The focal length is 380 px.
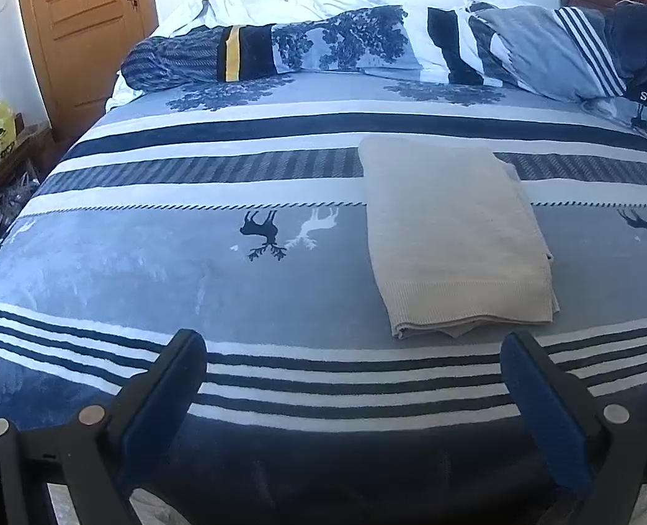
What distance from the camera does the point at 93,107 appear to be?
2.006 m

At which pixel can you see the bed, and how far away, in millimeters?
[174, 268], 479 millimeters

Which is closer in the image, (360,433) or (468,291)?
(360,433)

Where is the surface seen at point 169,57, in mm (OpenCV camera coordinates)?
(-484, -605, 970)

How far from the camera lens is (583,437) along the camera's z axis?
0.061 metres

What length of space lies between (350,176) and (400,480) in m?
0.454

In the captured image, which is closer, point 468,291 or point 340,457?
point 340,457

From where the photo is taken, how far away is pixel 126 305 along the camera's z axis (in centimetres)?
43.5

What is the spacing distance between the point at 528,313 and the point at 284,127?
59.9 cm

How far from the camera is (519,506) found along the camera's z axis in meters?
0.294

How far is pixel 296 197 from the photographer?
1.875 feet

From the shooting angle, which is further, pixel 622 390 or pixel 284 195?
pixel 284 195

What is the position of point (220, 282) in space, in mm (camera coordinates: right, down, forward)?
(-126, 26, 458)

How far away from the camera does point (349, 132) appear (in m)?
0.722

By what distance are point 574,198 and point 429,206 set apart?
29.1cm

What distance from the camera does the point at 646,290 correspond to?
38.3 cm

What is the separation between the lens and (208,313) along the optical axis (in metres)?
0.425

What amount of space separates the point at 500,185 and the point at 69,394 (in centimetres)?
61.5
